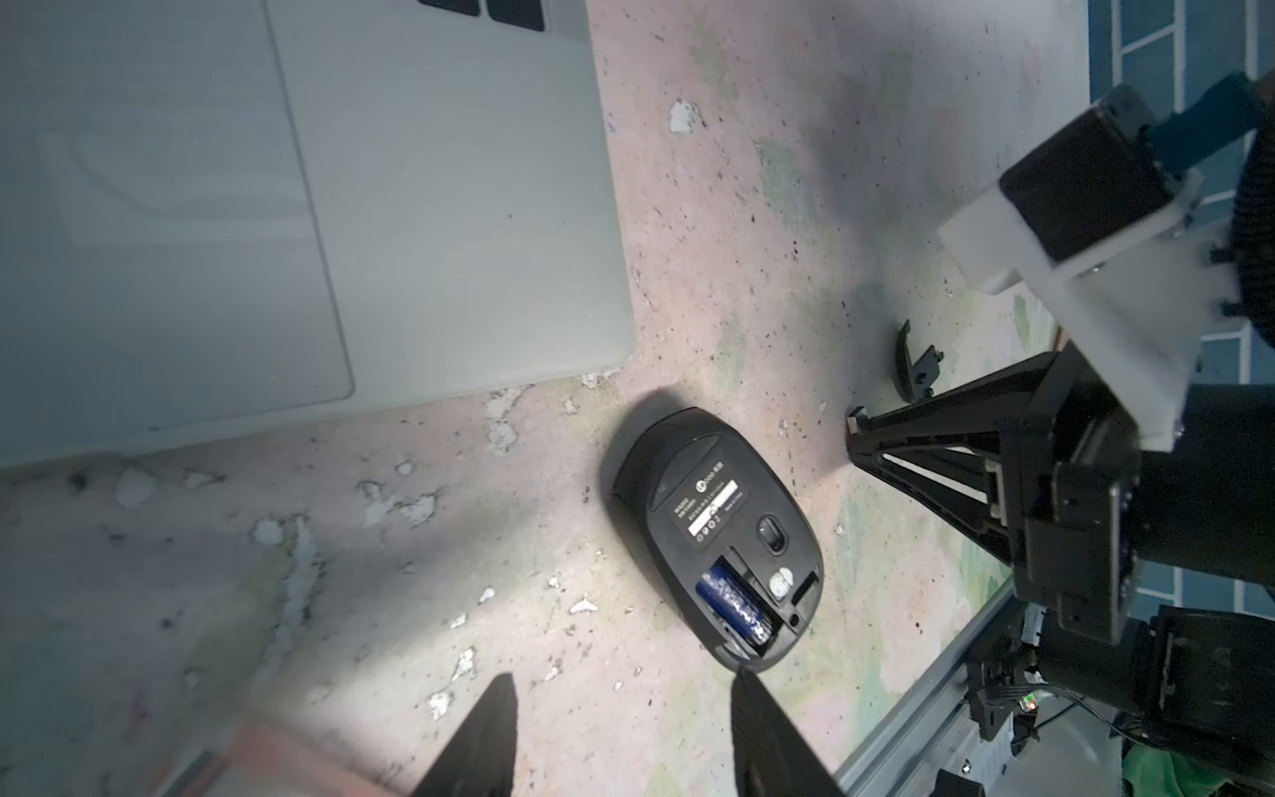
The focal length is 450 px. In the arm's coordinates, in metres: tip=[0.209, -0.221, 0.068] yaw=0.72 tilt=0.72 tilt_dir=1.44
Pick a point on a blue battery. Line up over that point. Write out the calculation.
Blue battery: at (719, 588)
Spot straight below the gripper: (527, 595)
Gap right in the picture ≈ 0.057 m
Gap up in the picture ≈ -0.001 m
Picture right, in the arm's axes = (cos(yaw), sin(yaw)) = (cos(0.72), sin(0.72)) = (0.752, 0.659)
Picture up, in the arm's axes = (-sin(yaw), cos(yaw)) = (-0.659, 0.752)
Move = gap right * picture right + gap up * picture up = 0.057 * (0.752, 0.659) + (-0.001) * (-0.659, 0.752) = (0.044, 0.037) m
New position = tip + move = (0.209, -0.221) + (0.044, 0.037) = (0.253, -0.184) m
Distance to move = sqrt(0.044^2 + 0.037^2) = 0.057 m
Lined up to begin with (within 0.02 m)? 0.057 >= 0.02, so no
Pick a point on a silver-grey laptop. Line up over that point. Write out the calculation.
Silver-grey laptop: at (307, 200)
Spot straight below the gripper: (527, 595)
Gap right in the picture ≈ -0.055 m
Gap up in the picture ≈ 0.098 m
Picture right, in the arm's axes = (cos(yaw), sin(yaw)) = (cos(0.72), sin(0.72)) = (0.752, 0.659)
Picture up, in the arm's axes = (-sin(yaw), cos(yaw)) = (-0.659, 0.752)
Move = gap right * picture right + gap up * picture up = -0.055 * (0.752, 0.659) + 0.098 * (-0.659, 0.752) = (-0.106, 0.037) m
New position = tip + move = (0.209, -0.221) + (-0.106, 0.037) = (0.103, -0.184) m
Distance to move = sqrt((-0.106)^2 + 0.037^2) = 0.112 m
Lined up to begin with (within 0.02 m)? 0.112 >= 0.02, so no
